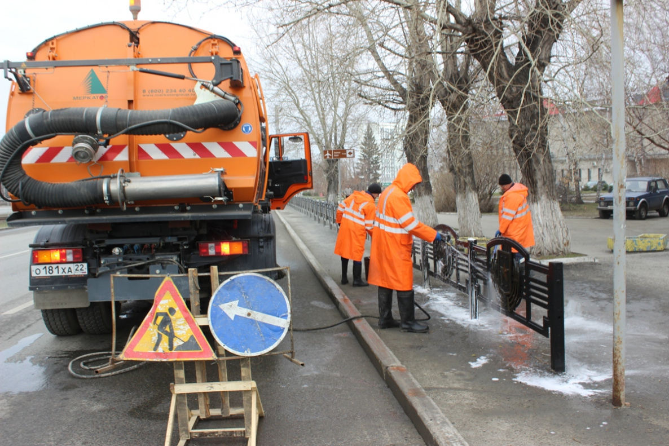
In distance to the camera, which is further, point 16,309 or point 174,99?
point 16,309

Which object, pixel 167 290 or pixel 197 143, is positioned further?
pixel 197 143

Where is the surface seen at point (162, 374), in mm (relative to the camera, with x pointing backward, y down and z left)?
(-4973, 1395, 1590)

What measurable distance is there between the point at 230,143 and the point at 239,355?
2.50 meters

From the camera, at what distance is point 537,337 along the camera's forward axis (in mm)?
5441

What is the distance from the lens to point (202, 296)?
17.0 ft

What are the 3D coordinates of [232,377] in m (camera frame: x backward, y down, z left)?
(-4.80, 1.38, 0.91)

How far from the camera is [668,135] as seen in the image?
20312 mm

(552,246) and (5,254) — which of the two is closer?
(552,246)

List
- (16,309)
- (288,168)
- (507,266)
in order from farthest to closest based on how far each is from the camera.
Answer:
(288,168) → (16,309) → (507,266)

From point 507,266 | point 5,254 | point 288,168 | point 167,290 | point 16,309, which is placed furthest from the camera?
point 5,254

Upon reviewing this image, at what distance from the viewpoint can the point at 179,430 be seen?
3.59 metres

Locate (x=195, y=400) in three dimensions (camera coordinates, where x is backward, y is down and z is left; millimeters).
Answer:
(-4430, 1456, 1143)

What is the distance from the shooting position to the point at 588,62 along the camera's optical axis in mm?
9086

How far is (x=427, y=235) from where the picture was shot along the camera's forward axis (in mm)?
5527

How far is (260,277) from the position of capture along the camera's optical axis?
350 centimetres

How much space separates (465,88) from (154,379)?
33.4ft

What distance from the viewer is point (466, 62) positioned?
13148 mm

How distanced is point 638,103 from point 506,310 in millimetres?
11276

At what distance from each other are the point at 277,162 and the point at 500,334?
4910mm

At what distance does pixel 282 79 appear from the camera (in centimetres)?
3403

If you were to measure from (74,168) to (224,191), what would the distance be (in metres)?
1.43

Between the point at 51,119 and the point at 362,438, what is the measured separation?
3664mm
